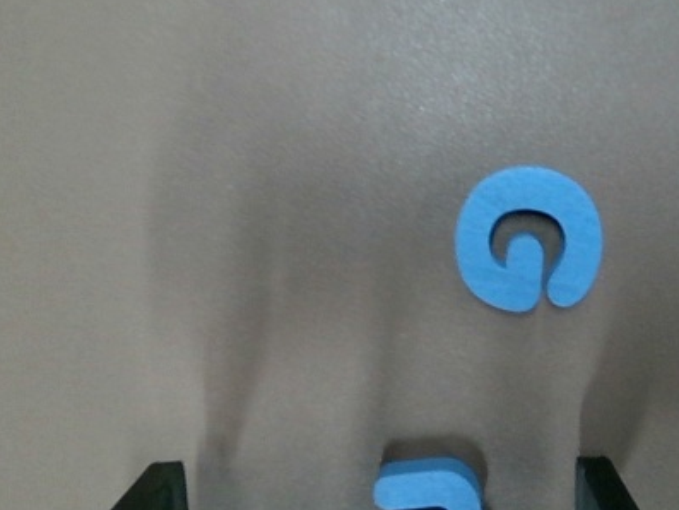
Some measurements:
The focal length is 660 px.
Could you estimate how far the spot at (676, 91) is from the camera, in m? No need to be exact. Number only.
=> 0.13
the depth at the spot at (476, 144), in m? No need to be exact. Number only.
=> 0.14
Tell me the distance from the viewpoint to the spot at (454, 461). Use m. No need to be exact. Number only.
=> 0.15
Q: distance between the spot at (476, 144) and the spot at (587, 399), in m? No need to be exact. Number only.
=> 0.06
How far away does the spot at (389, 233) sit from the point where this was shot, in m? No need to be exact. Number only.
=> 0.15
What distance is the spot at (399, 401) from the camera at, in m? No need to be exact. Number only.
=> 0.16
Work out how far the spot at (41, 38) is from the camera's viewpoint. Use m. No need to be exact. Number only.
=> 0.16
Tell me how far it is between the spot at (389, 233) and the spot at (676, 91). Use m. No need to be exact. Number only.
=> 0.07
